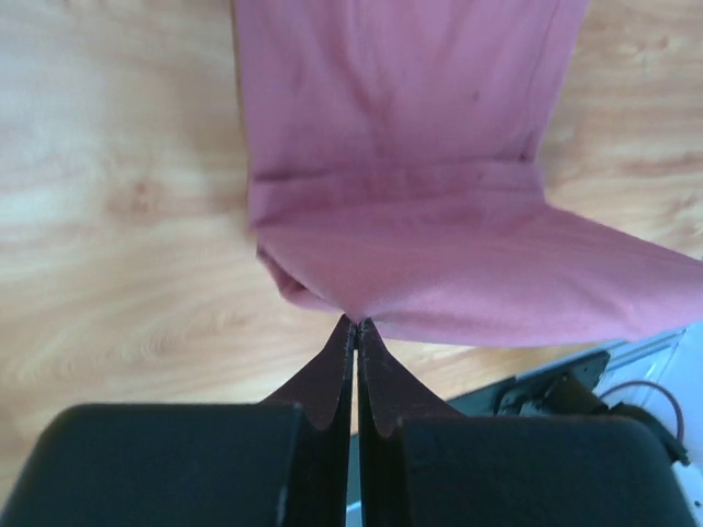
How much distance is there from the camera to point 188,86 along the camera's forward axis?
227 millimetres

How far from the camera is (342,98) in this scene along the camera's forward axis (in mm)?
264

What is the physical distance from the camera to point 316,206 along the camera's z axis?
28.5cm

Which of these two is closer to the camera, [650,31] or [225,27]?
[225,27]

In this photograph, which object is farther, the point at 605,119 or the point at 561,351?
the point at 561,351

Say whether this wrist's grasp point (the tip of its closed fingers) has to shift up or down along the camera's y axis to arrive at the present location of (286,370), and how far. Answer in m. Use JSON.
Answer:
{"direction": "down", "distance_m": 0.066}

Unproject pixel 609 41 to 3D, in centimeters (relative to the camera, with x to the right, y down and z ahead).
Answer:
(19.9, -18.0, 33.7)

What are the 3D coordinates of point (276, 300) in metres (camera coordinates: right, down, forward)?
(-0.061, 0.025, 0.319)

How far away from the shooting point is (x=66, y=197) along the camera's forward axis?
22.6cm

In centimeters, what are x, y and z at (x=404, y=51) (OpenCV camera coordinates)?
(2.9, -13.6, 26.8)

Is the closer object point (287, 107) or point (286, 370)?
point (287, 107)

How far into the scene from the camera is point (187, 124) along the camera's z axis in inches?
9.26

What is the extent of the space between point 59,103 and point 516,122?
0.30 m

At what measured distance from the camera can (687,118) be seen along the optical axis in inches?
16.93

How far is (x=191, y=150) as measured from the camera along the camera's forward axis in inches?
9.57

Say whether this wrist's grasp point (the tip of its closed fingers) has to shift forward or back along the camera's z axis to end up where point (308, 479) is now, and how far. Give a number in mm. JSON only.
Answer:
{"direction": "back", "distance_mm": 108}

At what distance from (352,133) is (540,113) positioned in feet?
0.53

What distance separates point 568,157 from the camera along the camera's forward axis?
0.38 m

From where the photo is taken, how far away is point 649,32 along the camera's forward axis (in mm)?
351

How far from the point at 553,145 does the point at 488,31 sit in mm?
124

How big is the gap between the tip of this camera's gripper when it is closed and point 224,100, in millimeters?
161

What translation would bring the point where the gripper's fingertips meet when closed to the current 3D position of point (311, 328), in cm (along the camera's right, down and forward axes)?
(-3.7, 3.0, 19.8)

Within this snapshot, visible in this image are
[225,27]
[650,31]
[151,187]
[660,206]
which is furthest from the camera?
[660,206]

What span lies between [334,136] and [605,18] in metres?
0.24

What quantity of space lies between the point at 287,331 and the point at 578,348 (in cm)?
42.4

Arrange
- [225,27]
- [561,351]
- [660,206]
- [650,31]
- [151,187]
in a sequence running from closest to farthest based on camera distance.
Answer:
[225,27] → [151,187] → [650,31] → [660,206] → [561,351]

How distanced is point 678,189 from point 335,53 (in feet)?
1.48
